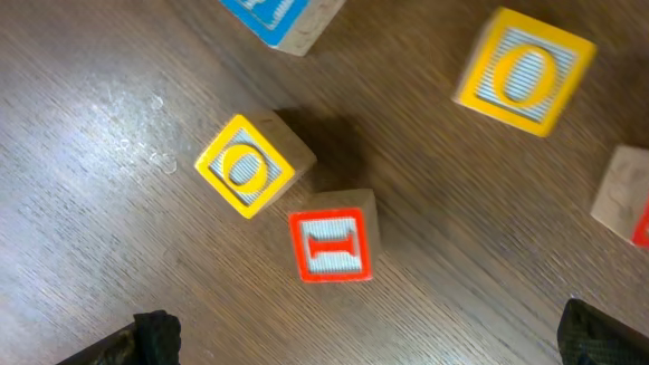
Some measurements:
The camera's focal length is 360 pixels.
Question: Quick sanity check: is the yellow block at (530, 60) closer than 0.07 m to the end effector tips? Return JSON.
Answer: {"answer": false}

